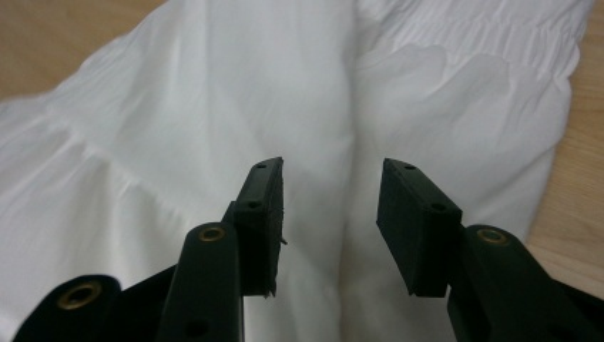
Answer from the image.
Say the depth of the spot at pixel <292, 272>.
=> ~5.6 inches
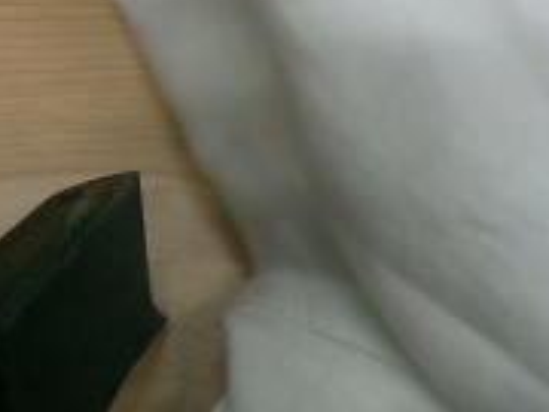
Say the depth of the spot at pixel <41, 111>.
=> ~4.7 inches
